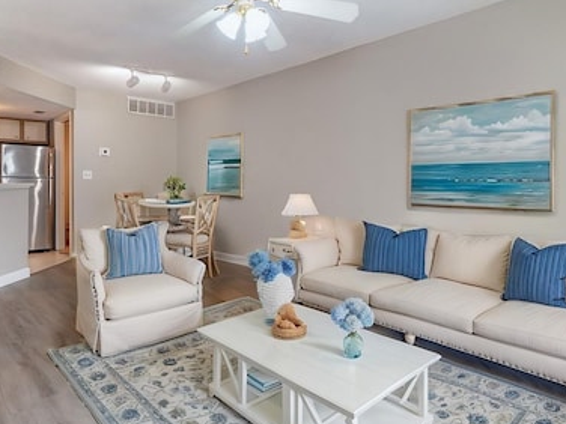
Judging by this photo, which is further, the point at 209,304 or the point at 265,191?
the point at 265,191

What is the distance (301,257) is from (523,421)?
1.81m

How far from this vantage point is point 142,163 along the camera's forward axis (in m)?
6.25

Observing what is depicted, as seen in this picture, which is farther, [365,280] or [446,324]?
[365,280]

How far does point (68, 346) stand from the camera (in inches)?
112

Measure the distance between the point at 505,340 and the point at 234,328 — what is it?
1.56 m

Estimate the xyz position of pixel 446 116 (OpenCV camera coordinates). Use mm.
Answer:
(1368, -821, 3447)

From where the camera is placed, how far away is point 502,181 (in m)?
3.21

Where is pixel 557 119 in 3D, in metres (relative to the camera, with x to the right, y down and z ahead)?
(1.94, -0.67, 2.94)

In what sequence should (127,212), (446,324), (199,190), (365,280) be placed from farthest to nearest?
1. (199,190)
2. (127,212)
3. (365,280)
4. (446,324)

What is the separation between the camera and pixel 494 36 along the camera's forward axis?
314cm

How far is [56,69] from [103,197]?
6.63ft

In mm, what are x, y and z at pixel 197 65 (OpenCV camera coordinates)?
(-995, -1700, 4469)

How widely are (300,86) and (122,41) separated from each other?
1997mm

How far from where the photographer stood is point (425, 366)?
6.52 feet

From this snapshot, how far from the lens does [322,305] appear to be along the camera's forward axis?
3.34 meters

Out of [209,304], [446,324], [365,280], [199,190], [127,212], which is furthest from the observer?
[199,190]

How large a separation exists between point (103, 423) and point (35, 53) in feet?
12.2

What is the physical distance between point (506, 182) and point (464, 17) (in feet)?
4.53

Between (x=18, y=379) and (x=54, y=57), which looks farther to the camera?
(x=54, y=57)

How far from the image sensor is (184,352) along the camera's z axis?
2.80 m

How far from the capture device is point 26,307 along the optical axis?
3658 millimetres

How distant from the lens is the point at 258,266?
2.38m
